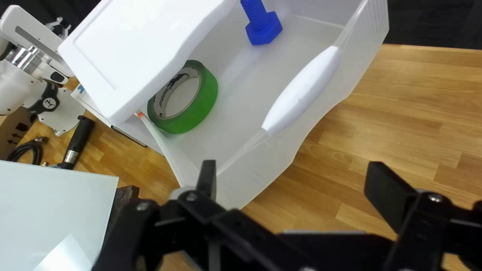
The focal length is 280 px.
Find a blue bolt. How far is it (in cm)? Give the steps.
Pixel: (261, 31)
Edges: (248, 23), (277, 17)
Apparent size = sqrt((277 - 248)**2 + (23 - 17)**2) = 30 px
True size ~ 4.0 cm
Depth = focal length * true size / apparent size = 280 * 4.0 / 30 = 37.3 cm
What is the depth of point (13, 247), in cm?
34.5
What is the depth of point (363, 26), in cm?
24.8
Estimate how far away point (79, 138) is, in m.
0.956
